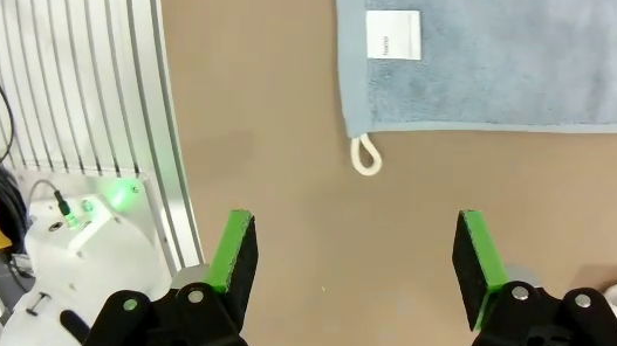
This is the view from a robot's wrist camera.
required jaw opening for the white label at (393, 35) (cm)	3.4
